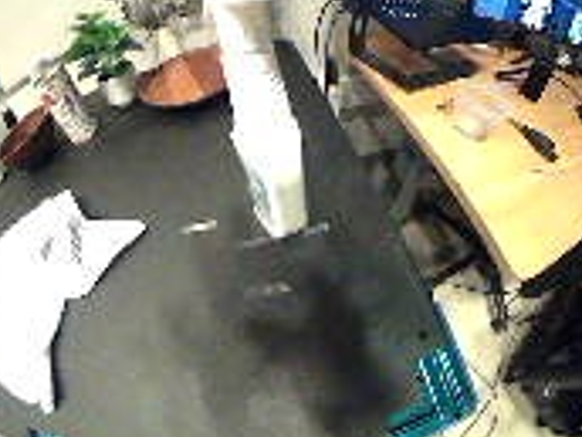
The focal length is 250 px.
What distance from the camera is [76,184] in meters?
0.402

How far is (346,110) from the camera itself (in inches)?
36.92

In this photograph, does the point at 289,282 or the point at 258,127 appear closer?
the point at 258,127

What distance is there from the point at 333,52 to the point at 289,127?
71.6cm

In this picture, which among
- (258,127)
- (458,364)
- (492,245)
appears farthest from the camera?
(492,245)

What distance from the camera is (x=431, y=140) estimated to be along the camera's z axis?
403 mm

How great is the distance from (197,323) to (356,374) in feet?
0.603

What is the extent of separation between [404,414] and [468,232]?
1087 mm

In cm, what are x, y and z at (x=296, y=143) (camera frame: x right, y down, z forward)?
(0.4, -6.0, 20.2)

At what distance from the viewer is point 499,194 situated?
1.128 feet

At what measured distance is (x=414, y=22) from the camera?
0.376 metres

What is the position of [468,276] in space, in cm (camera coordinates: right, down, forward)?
(84.1, 28.7, 103.7)

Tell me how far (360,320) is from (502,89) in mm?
690

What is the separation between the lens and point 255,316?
0.909 feet

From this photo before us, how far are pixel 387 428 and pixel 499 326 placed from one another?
1177mm

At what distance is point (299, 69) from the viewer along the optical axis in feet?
1.756

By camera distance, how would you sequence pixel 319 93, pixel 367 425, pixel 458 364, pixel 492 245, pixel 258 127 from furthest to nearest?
1. pixel 319 93
2. pixel 492 245
3. pixel 458 364
4. pixel 367 425
5. pixel 258 127

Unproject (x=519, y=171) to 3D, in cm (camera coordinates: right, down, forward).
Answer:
(43.4, -8.5, 36.7)

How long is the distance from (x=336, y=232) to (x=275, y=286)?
0.103m

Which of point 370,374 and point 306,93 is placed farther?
point 306,93

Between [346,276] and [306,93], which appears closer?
[346,276]

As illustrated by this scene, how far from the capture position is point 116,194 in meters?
0.379

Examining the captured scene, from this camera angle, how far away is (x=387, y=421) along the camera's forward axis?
0.209 meters
